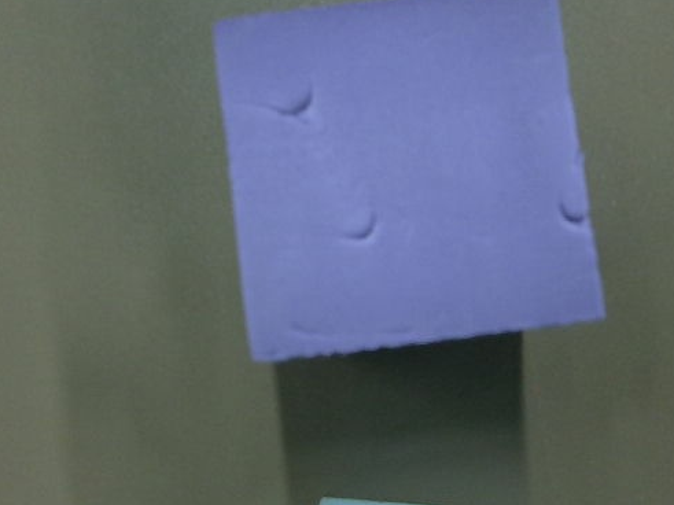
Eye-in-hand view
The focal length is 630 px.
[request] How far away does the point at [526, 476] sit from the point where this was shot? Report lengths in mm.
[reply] That's 164 millimetres.
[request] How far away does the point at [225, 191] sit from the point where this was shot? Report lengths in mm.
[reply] That's 172 millimetres.
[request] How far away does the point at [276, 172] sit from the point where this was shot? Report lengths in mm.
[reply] That's 110 millimetres.
